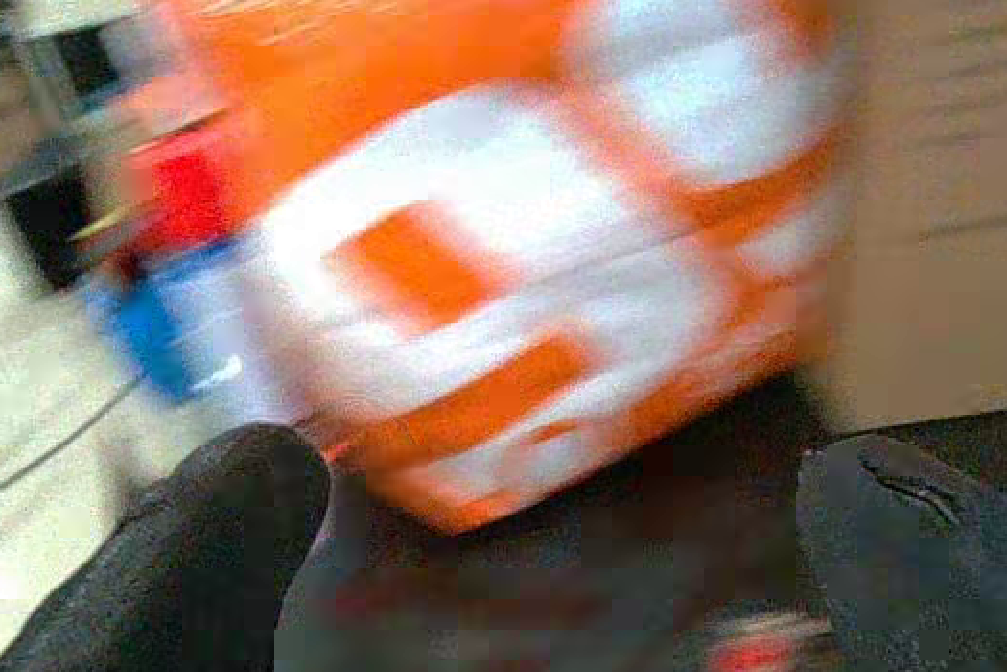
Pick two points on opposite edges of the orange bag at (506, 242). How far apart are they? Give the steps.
Actual span ≈ 29.8 cm
Edge pixels: (261, 242), (837, 242)
Span in the image = 837 - 261 = 576 px
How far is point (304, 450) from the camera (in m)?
0.10
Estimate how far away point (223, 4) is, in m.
0.30
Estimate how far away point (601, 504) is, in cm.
44.4
